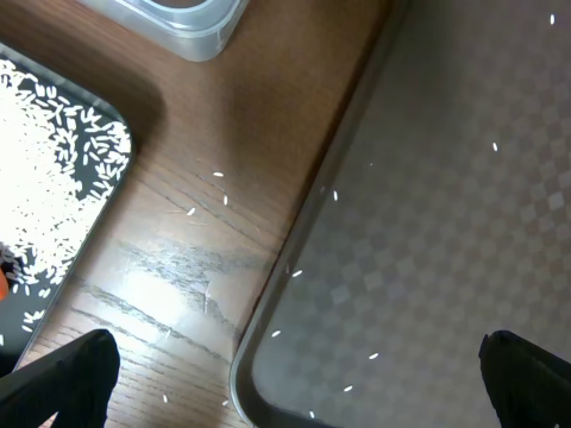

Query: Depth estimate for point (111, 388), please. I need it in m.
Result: 0.096
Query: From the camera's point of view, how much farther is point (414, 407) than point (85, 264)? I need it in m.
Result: 0.041
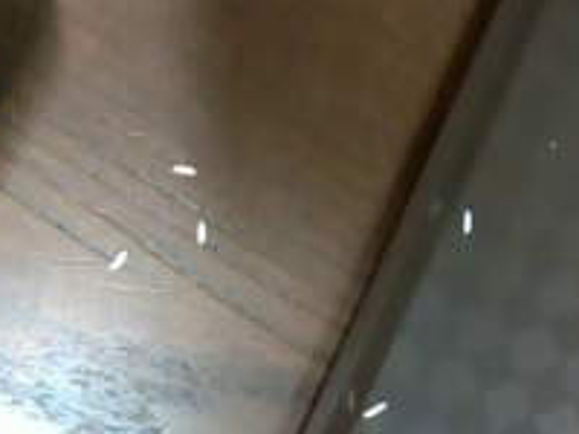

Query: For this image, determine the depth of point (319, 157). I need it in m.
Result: 0.249
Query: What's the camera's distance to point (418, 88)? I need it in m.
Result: 0.249
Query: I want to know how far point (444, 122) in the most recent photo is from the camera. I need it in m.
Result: 0.250
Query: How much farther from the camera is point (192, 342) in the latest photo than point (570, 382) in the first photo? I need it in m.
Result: 0.186
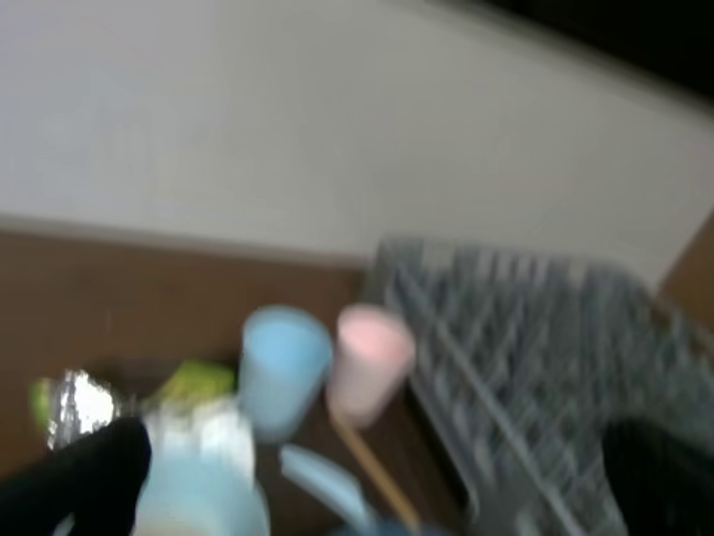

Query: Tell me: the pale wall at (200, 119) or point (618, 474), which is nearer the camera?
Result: point (618, 474)
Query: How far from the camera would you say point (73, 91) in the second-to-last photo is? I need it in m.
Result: 0.245
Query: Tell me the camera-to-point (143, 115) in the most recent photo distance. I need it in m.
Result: 0.545
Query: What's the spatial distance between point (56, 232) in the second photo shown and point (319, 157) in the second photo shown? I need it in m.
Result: 0.070
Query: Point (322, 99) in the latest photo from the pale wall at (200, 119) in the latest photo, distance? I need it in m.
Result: 0.145
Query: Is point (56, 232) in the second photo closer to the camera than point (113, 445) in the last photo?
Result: no
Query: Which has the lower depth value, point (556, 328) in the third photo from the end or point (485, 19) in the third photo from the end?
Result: point (485, 19) in the third photo from the end
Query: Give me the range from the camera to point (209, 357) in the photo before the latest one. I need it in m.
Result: 0.252
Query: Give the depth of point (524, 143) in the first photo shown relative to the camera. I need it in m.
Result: 0.264
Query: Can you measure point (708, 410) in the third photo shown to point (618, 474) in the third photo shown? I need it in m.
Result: 0.736
